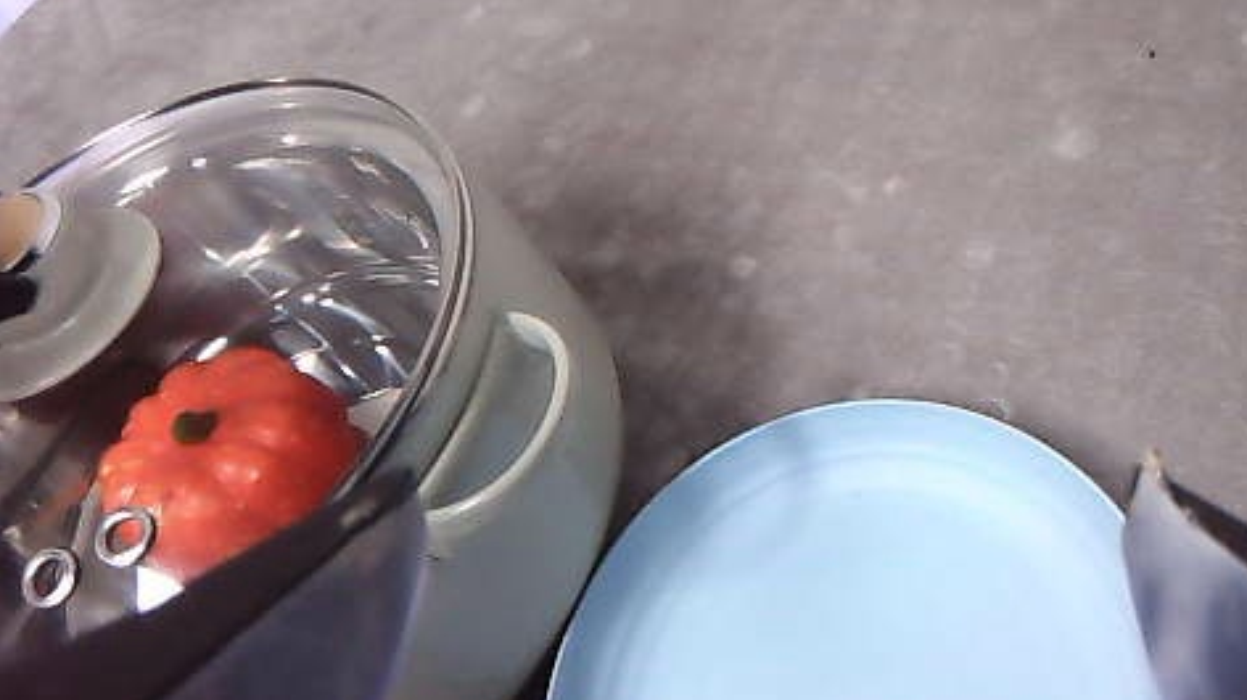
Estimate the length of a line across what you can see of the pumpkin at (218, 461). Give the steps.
True span: about 6.6 cm
Edges: (156, 524), (306, 375)
Span in pixels = sqrt((306 - 156)^2 + (524 - 375)^2) = 211 px
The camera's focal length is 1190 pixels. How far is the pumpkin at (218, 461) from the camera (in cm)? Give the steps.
Depth = focal length * true span / span in pixels = 1190 * 6.6 / 211 = 37.2 cm
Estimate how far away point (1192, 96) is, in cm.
48.2
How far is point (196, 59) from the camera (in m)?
0.74
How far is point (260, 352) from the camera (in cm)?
42.3
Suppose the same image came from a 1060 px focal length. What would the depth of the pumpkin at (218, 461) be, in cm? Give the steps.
Depth = focal length * true span / span in pixels = 1060 * 6.6 / 211 = 33.2 cm
